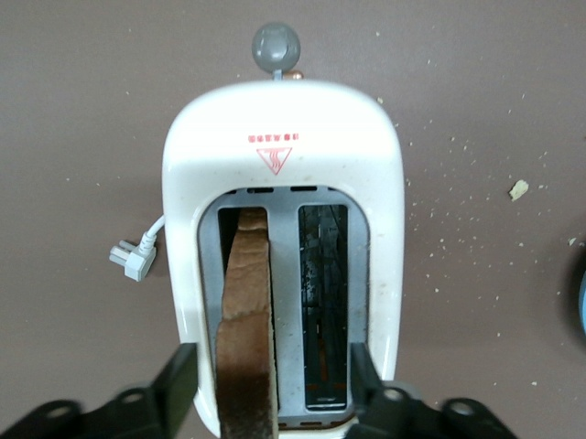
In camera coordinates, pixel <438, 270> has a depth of 14.1 inches.
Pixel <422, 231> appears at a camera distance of 13.7 inches.
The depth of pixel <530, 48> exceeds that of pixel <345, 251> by 4.4 inches.
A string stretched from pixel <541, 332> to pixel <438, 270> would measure 5.4 inches.
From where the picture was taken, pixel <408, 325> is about 14.8 inches away.
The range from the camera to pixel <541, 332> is 14.8 inches.
